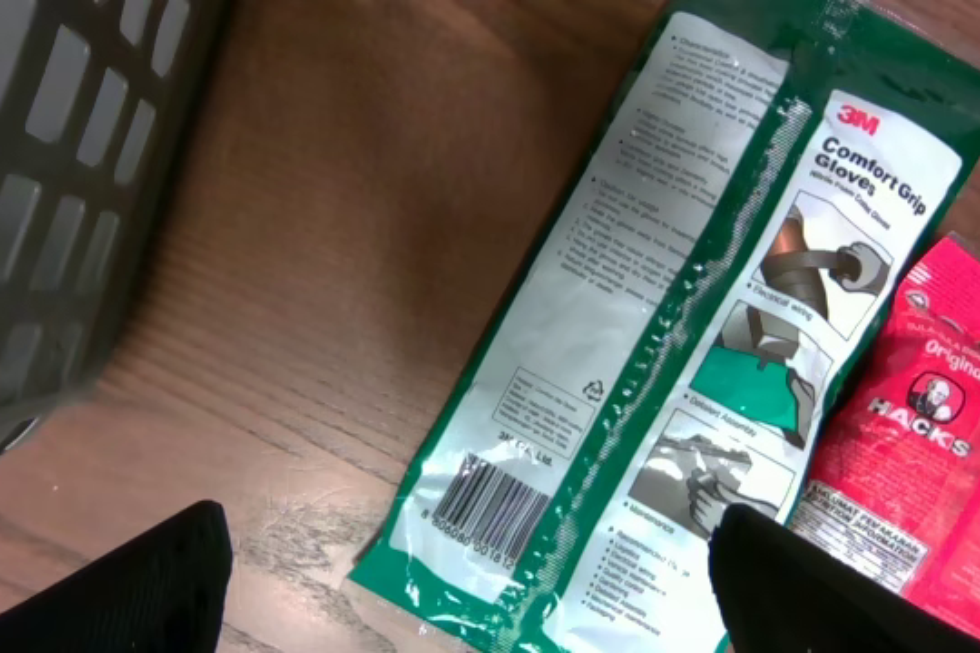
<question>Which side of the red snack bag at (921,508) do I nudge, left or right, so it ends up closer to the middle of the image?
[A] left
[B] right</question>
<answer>[B] right</answer>
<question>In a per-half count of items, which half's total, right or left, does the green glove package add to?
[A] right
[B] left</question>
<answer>[A] right</answer>
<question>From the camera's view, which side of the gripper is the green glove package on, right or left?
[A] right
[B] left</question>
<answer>[A] right</answer>
